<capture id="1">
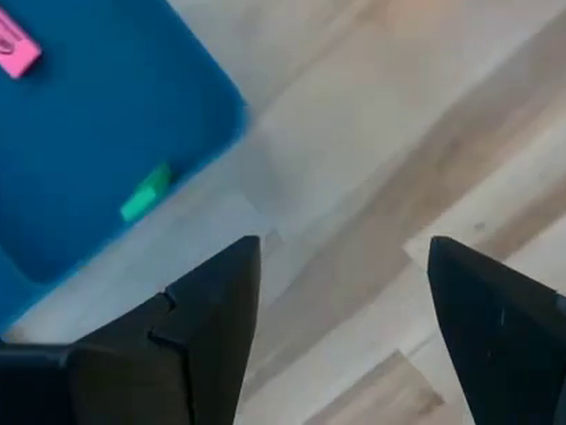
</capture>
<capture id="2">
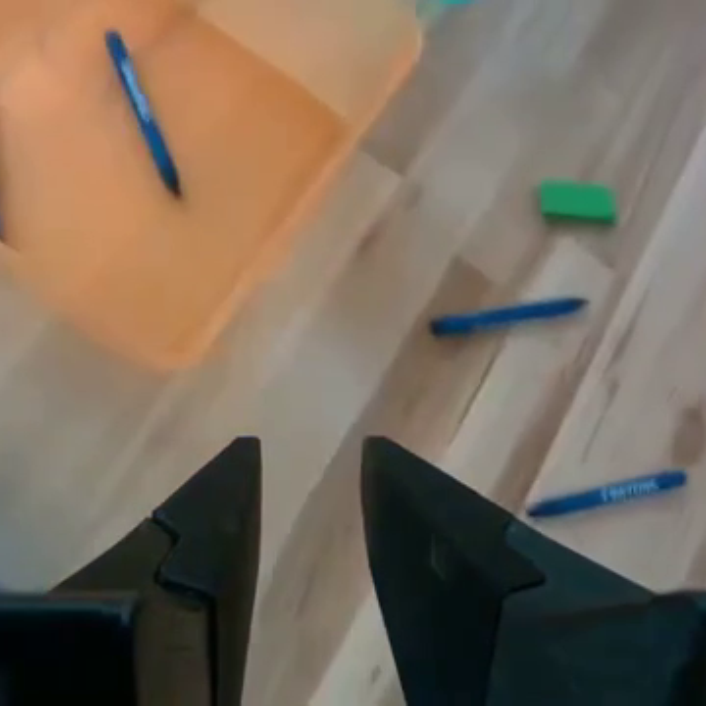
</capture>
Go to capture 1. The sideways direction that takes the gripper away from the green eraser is right.
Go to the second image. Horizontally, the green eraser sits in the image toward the right.
